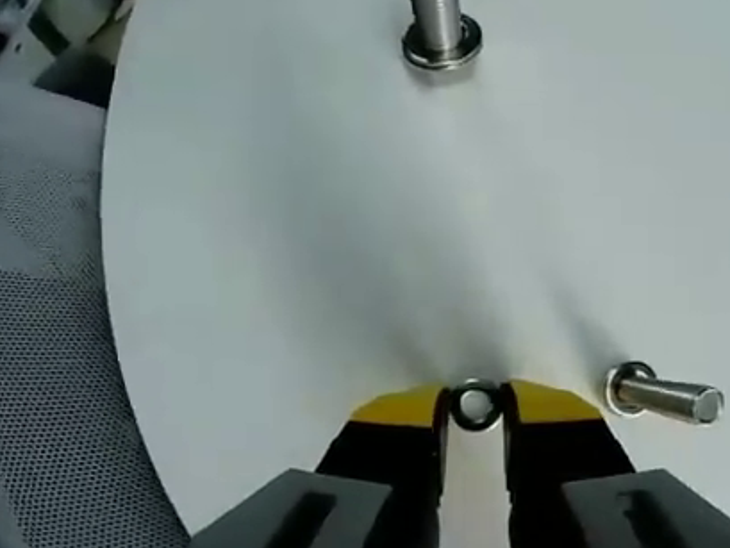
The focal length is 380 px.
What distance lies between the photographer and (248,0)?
20.7 cm

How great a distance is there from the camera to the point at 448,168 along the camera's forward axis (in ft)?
0.45

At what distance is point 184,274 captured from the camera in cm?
16.6

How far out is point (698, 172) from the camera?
105mm

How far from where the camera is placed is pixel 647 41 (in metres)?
0.12

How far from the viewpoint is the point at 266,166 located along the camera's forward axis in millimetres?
163

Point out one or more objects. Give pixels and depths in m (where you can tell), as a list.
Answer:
- short stud [668,400]: 0.064 m
- larger threaded stud [434,0]: 0.107 m
- white table [718,111]: 0.104 m
- mesh chair [6,325]
- washer [475,407]: 0.118 m

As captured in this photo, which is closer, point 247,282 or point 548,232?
point 548,232

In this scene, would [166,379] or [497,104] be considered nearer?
[497,104]

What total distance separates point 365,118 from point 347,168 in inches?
0.97

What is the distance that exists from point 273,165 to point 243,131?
32 millimetres

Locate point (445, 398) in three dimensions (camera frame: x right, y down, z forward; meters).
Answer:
(0.021, 0.036, 0.103)

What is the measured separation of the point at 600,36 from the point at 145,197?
257 millimetres

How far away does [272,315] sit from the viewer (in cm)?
14.8

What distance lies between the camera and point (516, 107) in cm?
13.4

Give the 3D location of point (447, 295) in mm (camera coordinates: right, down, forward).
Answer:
(28, 8, 129)

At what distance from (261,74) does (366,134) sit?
8.2cm

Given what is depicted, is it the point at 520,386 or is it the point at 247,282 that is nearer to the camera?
the point at 520,386
